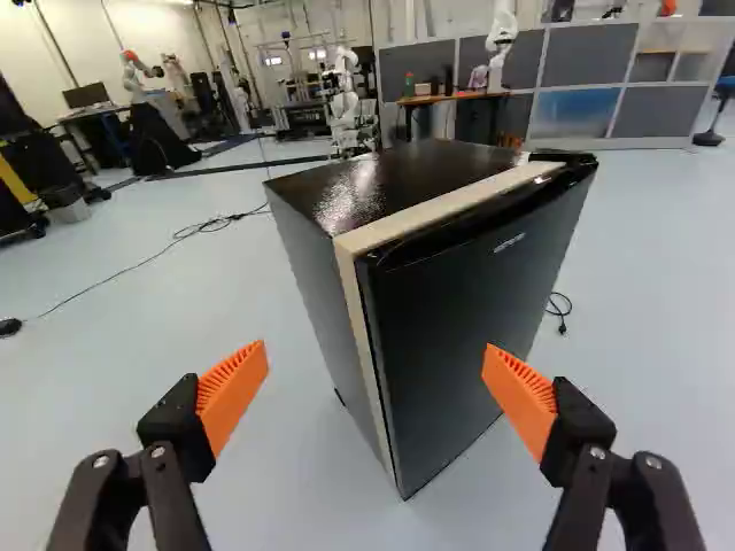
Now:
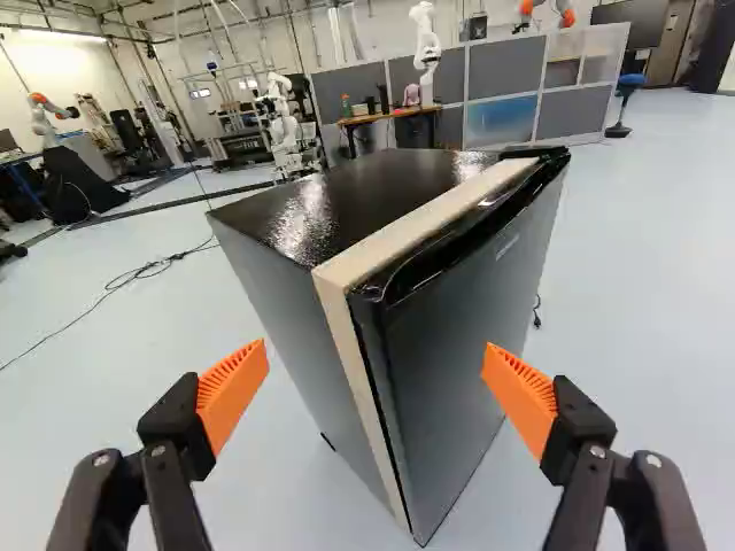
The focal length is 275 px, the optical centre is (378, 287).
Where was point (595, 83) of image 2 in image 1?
[689, 81]
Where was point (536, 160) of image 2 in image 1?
[562, 165]
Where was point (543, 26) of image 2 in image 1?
[642, 12]
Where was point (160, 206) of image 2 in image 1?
[225, 168]
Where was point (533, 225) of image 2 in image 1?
[546, 227]
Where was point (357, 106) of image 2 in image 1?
[420, 85]
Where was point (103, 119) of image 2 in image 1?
[184, 80]
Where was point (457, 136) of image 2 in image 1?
[522, 125]
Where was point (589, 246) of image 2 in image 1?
[643, 261]
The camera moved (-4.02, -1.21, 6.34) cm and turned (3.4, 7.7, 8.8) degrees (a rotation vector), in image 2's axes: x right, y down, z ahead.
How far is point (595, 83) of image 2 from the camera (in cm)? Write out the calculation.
In image 1: (689, 81)
Lens distortion: too large to triangulate
Estimated depth ≈ 312.9 cm
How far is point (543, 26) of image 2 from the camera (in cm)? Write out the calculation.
In image 1: (642, 12)
Lens distortion: too large to triangulate
Estimated depth ≈ 304.8 cm
